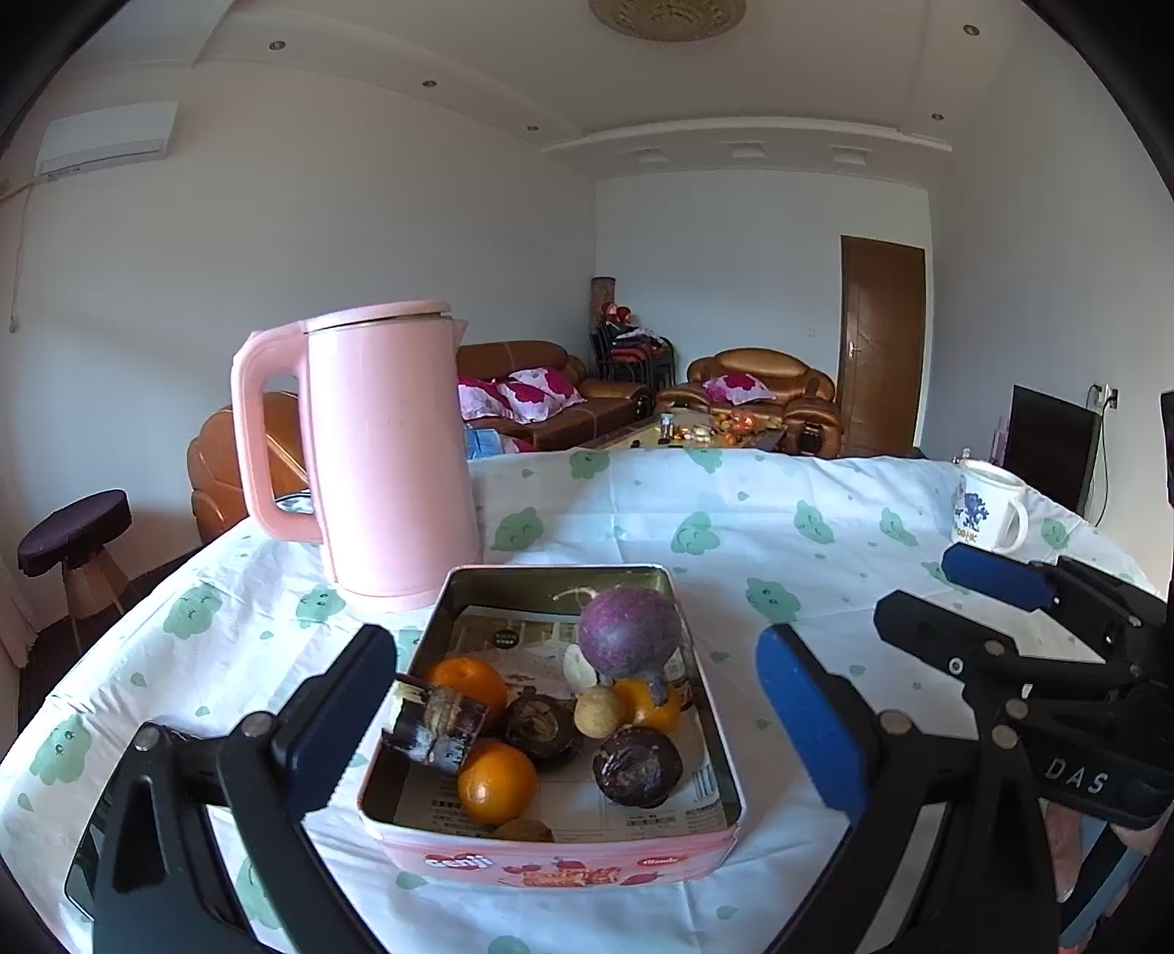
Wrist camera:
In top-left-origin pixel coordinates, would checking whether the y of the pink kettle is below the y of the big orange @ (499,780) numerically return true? yes
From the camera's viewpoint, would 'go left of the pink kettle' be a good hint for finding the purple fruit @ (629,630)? no
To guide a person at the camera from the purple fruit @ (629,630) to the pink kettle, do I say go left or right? left
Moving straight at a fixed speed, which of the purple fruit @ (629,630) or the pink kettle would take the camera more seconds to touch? the pink kettle
